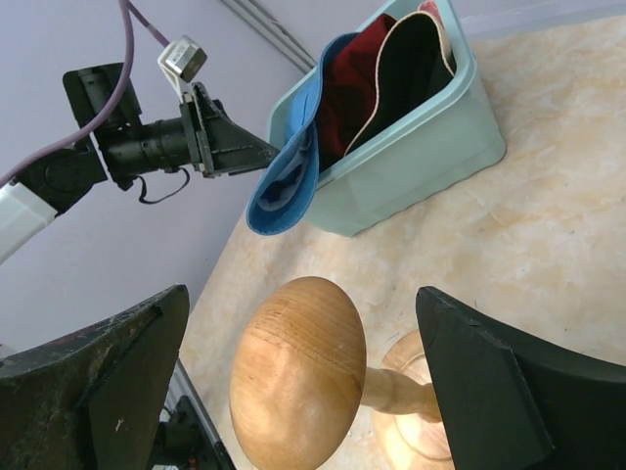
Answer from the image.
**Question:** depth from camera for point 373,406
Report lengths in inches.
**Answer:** 11.3 inches

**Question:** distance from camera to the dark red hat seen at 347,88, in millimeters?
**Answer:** 388 millimeters

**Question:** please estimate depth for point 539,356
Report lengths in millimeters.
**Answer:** 80 millimeters

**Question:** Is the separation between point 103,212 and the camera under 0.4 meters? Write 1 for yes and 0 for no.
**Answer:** 0

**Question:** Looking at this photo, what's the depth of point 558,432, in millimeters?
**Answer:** 67 millimeters

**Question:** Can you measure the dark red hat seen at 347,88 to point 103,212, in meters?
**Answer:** 0.605 meters

